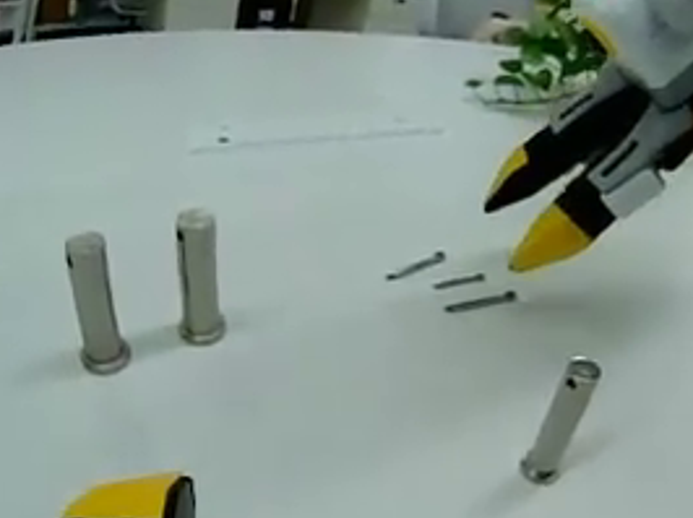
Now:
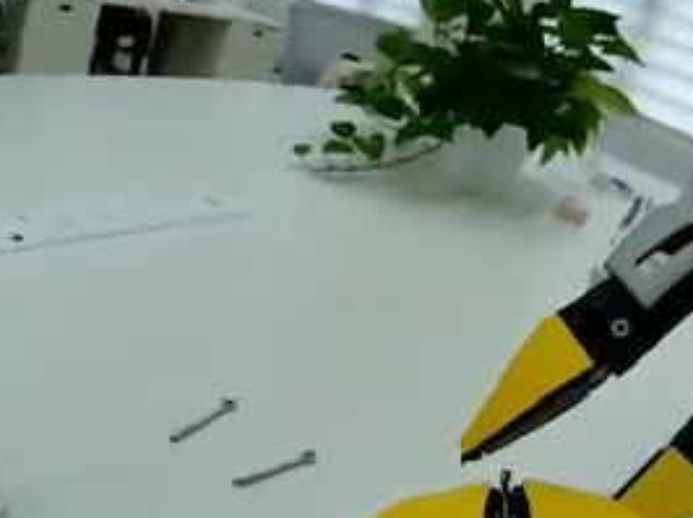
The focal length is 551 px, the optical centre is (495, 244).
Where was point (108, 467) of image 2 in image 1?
[330, 294]
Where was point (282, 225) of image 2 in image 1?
[464, 139]
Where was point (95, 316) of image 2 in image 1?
[307, 193]
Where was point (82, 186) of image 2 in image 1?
[274, 106]
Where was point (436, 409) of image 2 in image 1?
[615, 274]
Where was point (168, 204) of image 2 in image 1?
[358, 120]
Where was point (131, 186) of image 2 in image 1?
[321, 107]
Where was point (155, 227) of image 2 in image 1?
[350, 136]
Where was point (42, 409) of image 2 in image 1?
[265, 254]
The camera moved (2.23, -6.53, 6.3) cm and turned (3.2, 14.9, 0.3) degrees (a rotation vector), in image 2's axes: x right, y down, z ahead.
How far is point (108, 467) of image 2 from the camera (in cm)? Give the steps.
In image 1: (330, 294)
Lens distortion: too large to triangulate
Depth ≈ 20.7 cm
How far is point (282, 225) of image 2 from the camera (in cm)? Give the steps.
In image 1: (464, 139)
Lens distortion: too large to triangulate
Depth ≈ 53.1 cm
